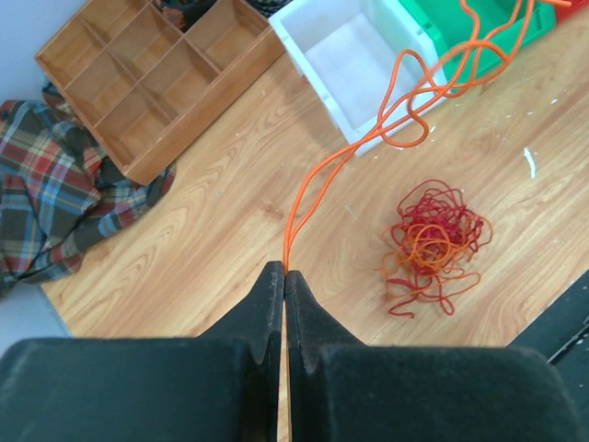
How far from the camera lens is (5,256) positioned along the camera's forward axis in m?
0.519

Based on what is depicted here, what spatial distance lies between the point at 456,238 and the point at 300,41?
29.9 centimetres

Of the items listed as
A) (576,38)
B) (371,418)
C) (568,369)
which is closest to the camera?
(371,418)

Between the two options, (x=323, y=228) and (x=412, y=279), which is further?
(x=323, y=228)

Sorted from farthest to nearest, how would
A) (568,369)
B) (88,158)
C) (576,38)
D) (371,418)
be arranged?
1. (88,158)
2. (576,38)
3. (568,369)
4. (371,418)

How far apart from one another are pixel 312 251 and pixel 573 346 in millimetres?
278

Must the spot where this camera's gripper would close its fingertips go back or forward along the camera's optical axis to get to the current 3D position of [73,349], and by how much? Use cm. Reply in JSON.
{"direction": "back", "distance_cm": 11.6}

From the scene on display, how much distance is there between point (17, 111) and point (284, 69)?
39.2cm

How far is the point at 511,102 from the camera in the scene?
17.31 inches

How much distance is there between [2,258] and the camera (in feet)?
1.691

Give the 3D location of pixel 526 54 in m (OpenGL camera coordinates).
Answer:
(0.258, 0.184, -0.444)

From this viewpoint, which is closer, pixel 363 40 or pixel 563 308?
pixel 563 308

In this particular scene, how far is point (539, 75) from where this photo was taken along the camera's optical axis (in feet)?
1.431

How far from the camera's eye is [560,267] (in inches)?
15.72

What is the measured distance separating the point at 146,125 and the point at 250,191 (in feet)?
0.594

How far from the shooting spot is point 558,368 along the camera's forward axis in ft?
1.266

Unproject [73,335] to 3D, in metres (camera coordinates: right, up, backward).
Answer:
(-0.307, -0.159, -0.540)

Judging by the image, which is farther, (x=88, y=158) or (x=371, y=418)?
(x=88, y=158)

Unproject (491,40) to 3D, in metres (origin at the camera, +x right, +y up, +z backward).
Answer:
(0.202, 0.185, -0.410)

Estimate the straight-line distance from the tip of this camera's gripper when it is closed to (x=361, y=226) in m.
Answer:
0.322

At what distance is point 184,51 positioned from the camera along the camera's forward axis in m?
0.521

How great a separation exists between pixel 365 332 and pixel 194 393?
1.412 ft

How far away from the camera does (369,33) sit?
1.627 ft

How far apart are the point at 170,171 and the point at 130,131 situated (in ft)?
0.284

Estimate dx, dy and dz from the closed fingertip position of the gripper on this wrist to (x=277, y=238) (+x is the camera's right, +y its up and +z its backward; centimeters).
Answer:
(-1.7, -0.2, -33.6)

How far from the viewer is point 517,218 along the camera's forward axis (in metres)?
0.418

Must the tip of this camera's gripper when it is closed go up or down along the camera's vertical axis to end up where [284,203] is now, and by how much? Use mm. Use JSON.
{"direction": "up", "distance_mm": 41}
